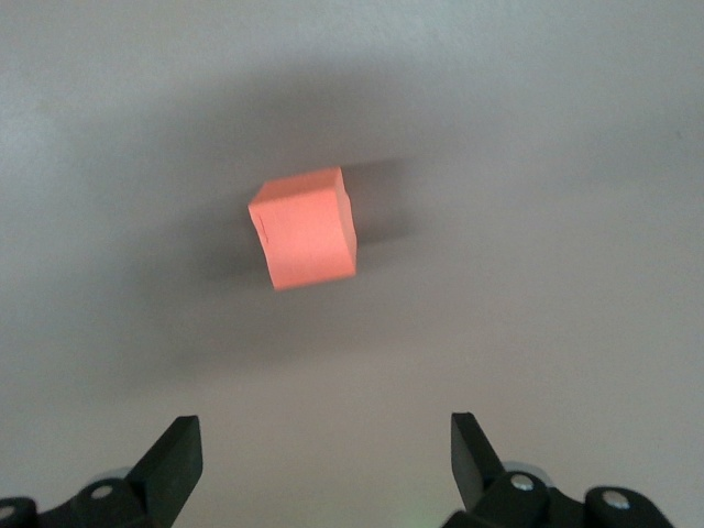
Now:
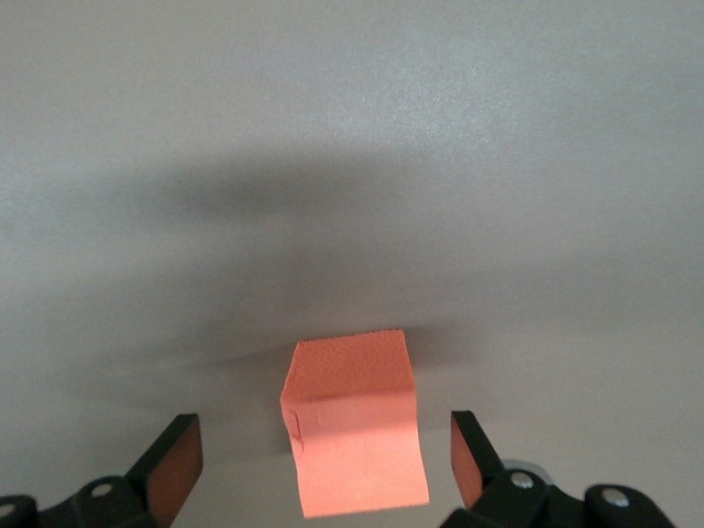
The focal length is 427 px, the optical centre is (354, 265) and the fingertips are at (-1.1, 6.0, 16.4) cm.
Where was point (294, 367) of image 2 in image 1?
[260, 192]
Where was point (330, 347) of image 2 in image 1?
[287, 181]
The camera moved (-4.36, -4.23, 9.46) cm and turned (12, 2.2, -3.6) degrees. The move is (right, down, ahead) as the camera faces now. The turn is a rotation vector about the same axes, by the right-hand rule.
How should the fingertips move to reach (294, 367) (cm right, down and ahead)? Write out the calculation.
In image 1: (260, 192)
Lens distortion: small
With the camera's turn undone = (260, 192) rotated by (-12, -2.2, 3.6) degrees = (246, 276)
Disparity in y = 276 - 367 = -91 px
Pixels from centre = 276 - 265 = 11 px
Depth = (focal length · move down - pixels from centre · move ahead) / disparity = (427 · (-4.23) - 11 · 9.46) / (-91) = (-1806.21 - 104.06) / (-91) = -1910.27 / (-91) = 21.0 cm
Right of the camera = (x - centre x) · depth / focal length = (294 - 354) · 21.0 / 427 = -3.0 cm
Down from the camera = (y - centre y) · depth / focal length = (367 - 265) · 21.0 / 427 = 5.0 cm
Offset = (right, down, depth) - fingertips = (-3.0, 5.0, 21.0) - (-1.1, 6.0, 16.4) = (-1.9, -1.0, 4.6) cm
Between the fingers? no
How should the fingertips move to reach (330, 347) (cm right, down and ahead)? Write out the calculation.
In image 1: (287, 181)
Lens distortion: small
With the camera's turn undone = (287, 181) rotated by (-12, -2.2, 3.6) degrees = (274, 267)
Disparity in y = 267 - 347 = -80 px
Pixels from centre = 267 - 265 = 2 px
Depth = (focal length · move down - pixels from centre · move ahead) / disparity = (427 · (-4.23) - 2 · 9.46) / (-80) = (-1806.21 - 18.92) / (-80) = -1825.13 / (-80) = 22.8 cm
Right of the camera = (x - centre x) · depth / focal length = (330 - 354) · 22.8 / 427 = -1.3 cm
Down from the camera = (y - centre y) · depth / focal length = (347 - 265) · 22.8 / 427 = 4.4 cm
Offset = (right, down, depth) - fingertips = (-1.3, 4.4, 22.8) - (-1.1, 6.0, 16.4) = (-0.2, -1.6, 6.4) cm
Between the fingers? no
